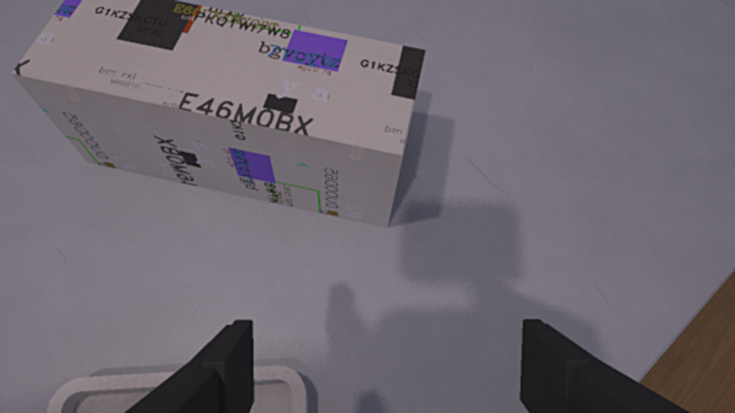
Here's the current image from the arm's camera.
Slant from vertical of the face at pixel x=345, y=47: 90°
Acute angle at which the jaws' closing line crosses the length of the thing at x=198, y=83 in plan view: 13°
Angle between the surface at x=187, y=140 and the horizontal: 90°
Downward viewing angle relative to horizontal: 63°
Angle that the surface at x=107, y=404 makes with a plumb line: 90°
